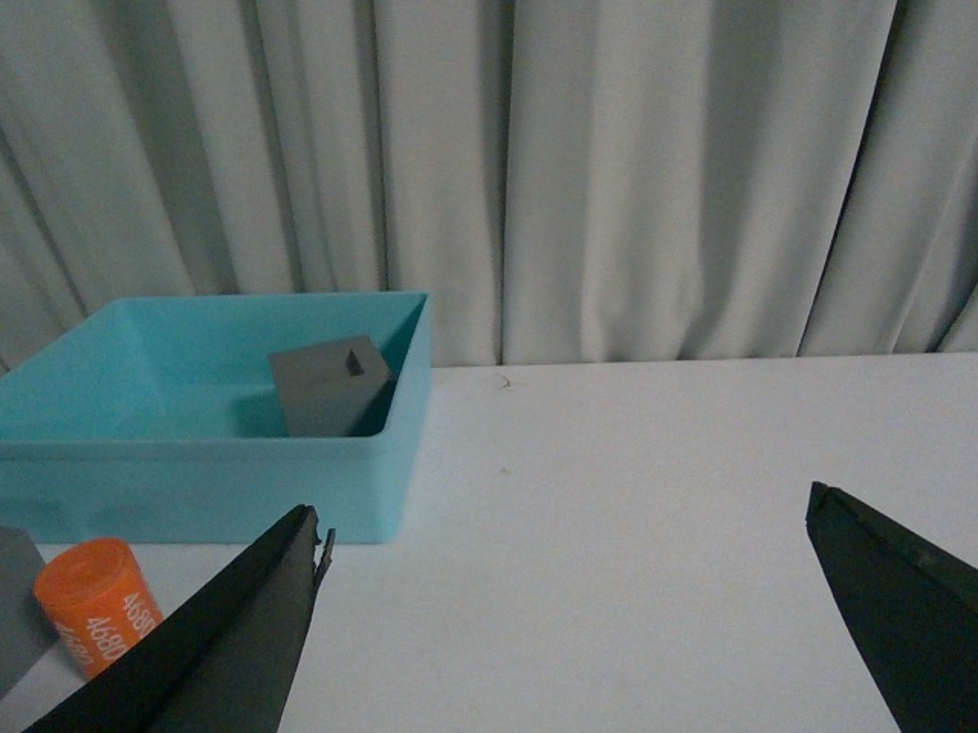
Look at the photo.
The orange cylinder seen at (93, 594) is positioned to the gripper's left.
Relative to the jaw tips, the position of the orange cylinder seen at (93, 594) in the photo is lower.
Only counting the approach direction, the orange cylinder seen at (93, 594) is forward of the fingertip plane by 5.5 in.
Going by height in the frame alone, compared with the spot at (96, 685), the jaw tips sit higher.
